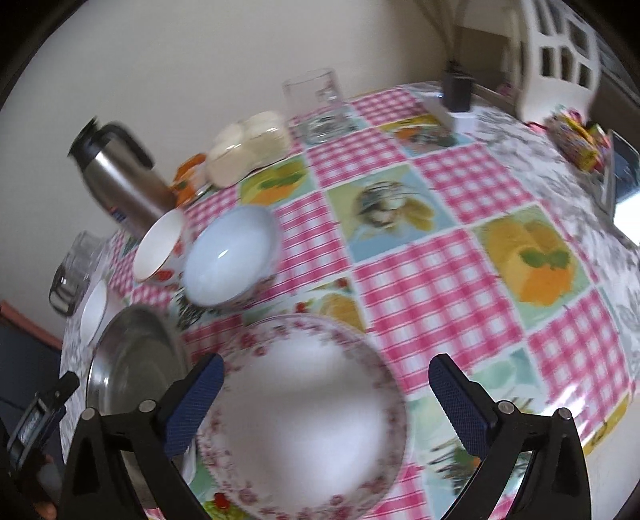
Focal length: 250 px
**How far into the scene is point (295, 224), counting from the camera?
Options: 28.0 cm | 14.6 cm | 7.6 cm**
28.0 cm

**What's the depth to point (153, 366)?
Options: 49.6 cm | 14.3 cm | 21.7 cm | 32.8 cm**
21.7 cm

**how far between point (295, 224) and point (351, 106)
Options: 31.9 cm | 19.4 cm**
31.9 cm

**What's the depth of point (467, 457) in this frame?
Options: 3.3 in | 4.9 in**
4.9 in

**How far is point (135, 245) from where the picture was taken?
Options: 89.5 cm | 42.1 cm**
42.1 cm

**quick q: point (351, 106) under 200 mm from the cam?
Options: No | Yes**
No

